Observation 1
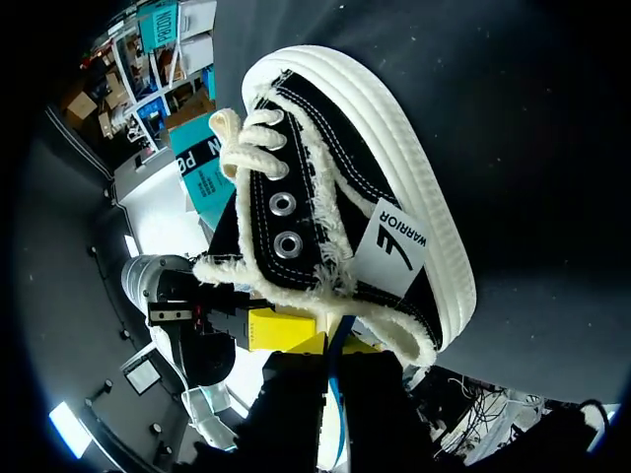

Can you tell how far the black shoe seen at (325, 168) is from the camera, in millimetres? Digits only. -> 90
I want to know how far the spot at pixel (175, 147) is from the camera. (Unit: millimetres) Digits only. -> 305
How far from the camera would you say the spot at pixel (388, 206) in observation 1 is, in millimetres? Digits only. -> 89
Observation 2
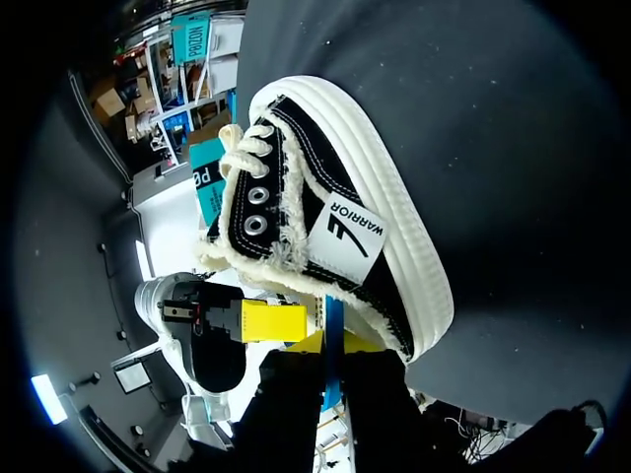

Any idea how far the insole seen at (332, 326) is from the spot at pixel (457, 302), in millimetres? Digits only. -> 79
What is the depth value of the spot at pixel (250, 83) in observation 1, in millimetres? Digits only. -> 105
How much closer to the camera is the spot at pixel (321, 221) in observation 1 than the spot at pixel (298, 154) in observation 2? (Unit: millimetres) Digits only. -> 26
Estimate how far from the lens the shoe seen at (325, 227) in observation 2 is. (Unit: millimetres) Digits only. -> 101
